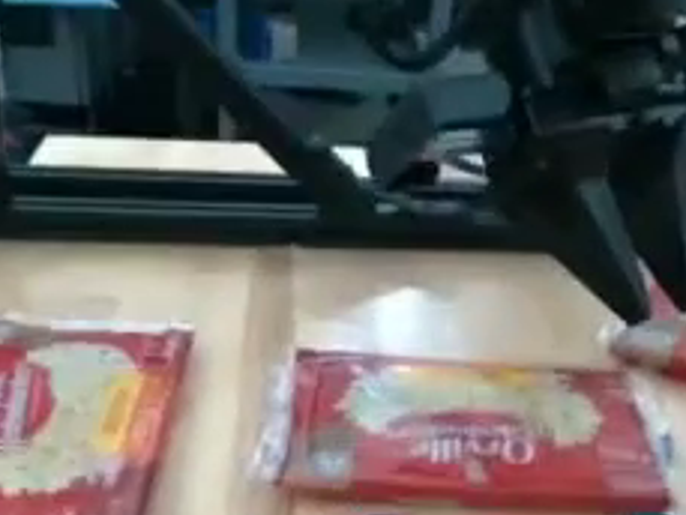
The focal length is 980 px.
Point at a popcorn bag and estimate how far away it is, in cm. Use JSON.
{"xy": [393, 429], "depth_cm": 40.8}
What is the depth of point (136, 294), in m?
0.515
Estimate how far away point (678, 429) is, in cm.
45.0
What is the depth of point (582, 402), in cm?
44.0
